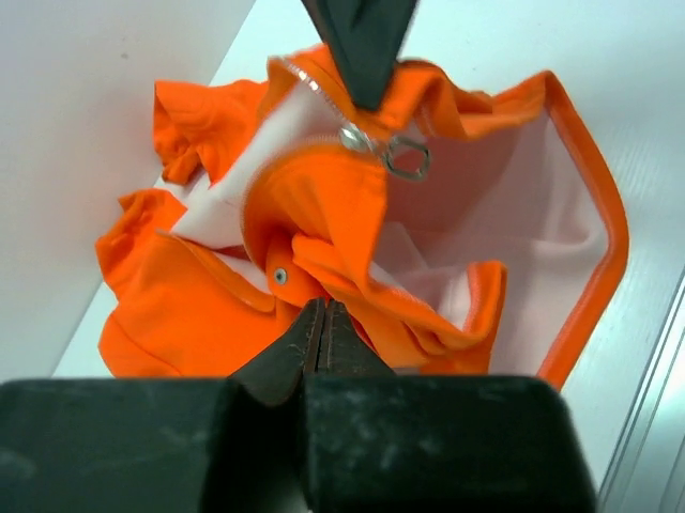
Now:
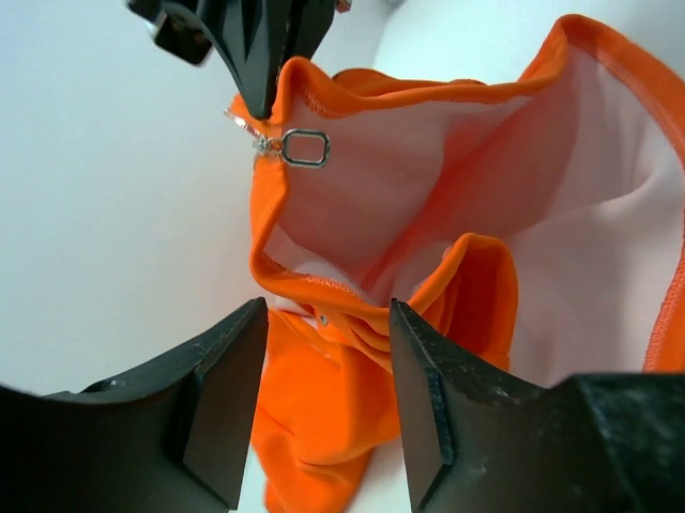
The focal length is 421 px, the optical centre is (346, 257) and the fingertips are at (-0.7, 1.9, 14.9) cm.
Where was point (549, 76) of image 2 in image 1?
[527, 119]
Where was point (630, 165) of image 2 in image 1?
[560, 216]
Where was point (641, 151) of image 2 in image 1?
[575, 212]
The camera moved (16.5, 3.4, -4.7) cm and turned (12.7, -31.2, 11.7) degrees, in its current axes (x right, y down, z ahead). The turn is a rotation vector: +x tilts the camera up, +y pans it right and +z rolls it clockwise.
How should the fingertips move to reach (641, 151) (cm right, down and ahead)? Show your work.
Match in image 1: (575, 212)
Lens distortion: small
With the camera's turn undone = (575, 212) rotated by (-12.7, 31.2, -11.7) degrees = (1034, 197)
Parallax in x = 1034 - 641 = 393 px
Pixels from centre = 1034 - 346 = 688 px
Depth = (focal length * move right - pixels from centre * move ahead) / parallax = (421 * 16.5 - 688 * (-4.7)) / 393 = (6946.5 - (-3233.6)) / 393 = 10180.1 / 393 = 25.9 cm
Right of the camera: about 18.4 cm
Down from the camera: about -6.6 cm
From the fingertips = (right, down, depth) - fingertips = (18.4, -6.6, 25.9) - (-0.7, 1.9, 14.9) = (19.1, -8.5, 11.0) cm
Would the fingertips close on that exact spot? no
